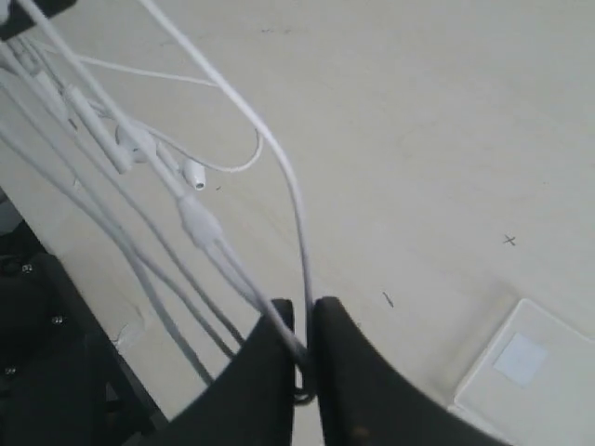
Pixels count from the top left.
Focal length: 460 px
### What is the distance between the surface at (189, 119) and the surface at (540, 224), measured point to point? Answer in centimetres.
Approx. 35.7 centimetres.

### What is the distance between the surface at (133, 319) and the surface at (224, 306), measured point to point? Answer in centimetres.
Approx. 10.3 centimetres.

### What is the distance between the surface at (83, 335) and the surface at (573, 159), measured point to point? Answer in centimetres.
Approx. 46.8 centimetres.

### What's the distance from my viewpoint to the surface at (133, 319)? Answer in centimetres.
Approx. 46.7 centimetres.

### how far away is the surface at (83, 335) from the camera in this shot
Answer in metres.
Approx. 0.455 metres.

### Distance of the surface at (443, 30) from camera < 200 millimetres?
No.

